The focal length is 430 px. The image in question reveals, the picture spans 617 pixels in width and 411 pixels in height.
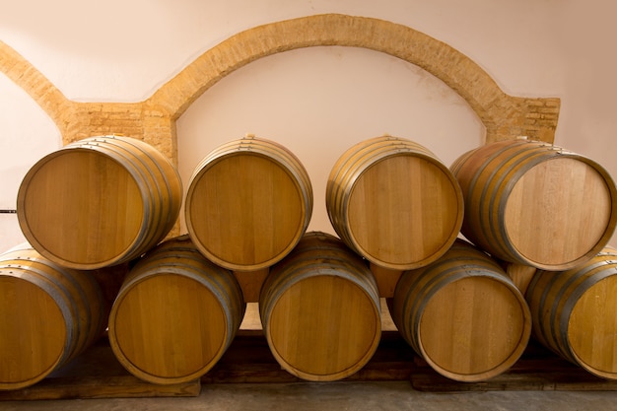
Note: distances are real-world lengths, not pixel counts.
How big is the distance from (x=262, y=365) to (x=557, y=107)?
4278 millimetres

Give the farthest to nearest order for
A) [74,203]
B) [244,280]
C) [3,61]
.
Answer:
1. [3,61]
2. [244,280]
3. [74,203]

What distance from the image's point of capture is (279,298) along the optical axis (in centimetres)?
218

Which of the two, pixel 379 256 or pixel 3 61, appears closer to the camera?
pixel 379 256

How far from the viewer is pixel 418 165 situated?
218 centimetres

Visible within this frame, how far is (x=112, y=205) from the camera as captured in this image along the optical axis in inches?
84.7

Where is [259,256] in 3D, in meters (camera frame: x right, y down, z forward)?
(-0.26, 0.27, 2.24)

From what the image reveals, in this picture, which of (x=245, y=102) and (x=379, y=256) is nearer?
(x=379, y=256)

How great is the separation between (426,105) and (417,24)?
88cm

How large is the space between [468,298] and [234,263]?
1.25 metres

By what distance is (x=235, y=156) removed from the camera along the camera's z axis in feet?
7.10

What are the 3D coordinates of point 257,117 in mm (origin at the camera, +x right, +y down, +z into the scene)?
(-563, -973, 4734)

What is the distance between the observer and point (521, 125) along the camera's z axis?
15.5ft

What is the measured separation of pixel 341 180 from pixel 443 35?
10.2 ft

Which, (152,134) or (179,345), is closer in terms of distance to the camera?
(179,345)

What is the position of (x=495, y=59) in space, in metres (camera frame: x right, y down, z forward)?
(2.06, -1.61, 4.70)

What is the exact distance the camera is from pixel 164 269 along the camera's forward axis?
7.19 feet

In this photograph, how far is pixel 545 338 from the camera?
249cm

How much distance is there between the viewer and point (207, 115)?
15.5 feet

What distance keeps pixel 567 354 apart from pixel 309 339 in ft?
4.67

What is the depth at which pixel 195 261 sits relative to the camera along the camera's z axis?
233 centimetres

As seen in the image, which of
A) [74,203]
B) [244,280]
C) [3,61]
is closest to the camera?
[74,203]

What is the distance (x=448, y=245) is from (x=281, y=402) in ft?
4.01
